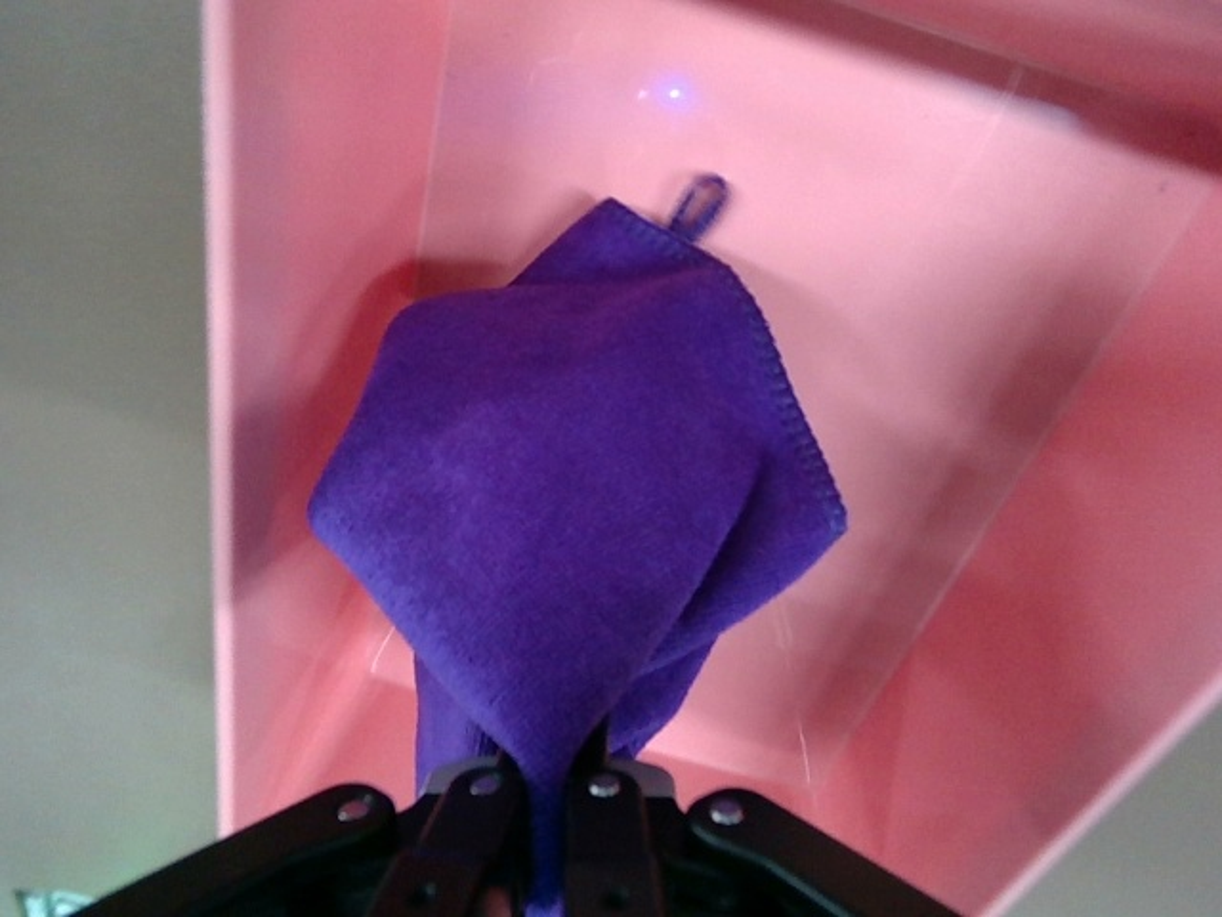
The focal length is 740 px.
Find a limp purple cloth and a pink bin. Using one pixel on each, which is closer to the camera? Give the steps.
Limp purple cloth: at (575, 478), depth ≈ 15.8 cm
Pink bin: at (969, 230), depth ≈ 21.7 cm
Comparison: 15.8 < 21.7
Answer: limp purple cloth
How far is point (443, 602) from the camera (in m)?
0.146
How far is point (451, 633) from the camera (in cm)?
14.4
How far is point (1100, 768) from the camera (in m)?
0.193
